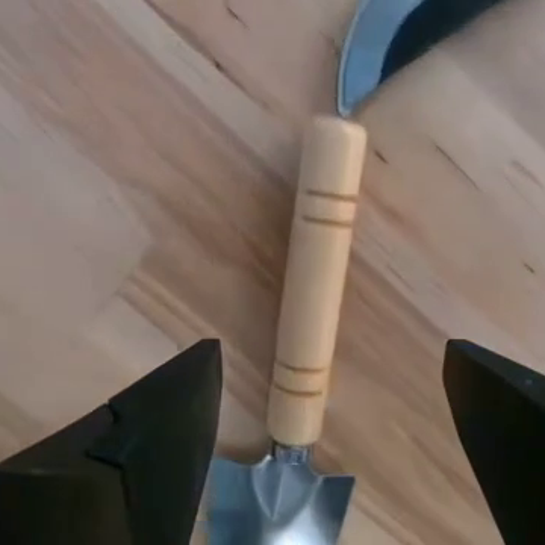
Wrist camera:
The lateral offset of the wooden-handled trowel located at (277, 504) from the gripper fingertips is 1.7 cm to the left.
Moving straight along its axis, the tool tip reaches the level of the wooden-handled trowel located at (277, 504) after 2.7 cm.
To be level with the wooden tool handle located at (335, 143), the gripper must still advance 4.2 cm.
